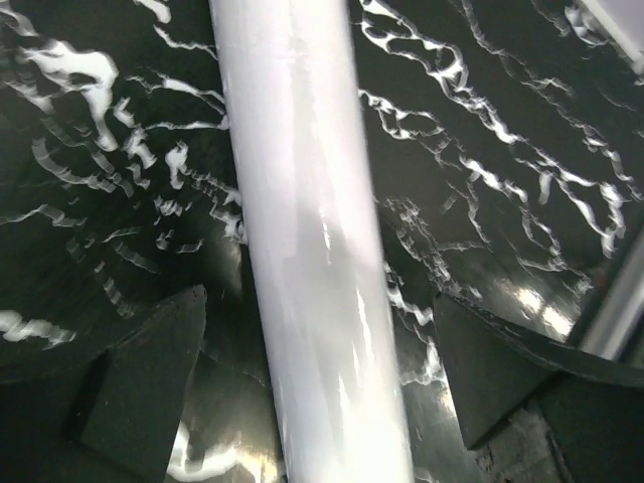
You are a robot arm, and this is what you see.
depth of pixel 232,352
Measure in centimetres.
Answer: About 22.0cm
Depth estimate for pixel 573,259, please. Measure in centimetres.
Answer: About 29.0cm
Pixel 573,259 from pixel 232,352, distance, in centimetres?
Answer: About 25.2cm
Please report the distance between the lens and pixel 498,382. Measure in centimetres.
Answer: About 9.2cm
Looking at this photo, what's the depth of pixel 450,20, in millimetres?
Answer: About 253mm
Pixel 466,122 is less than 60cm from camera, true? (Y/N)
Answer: Y
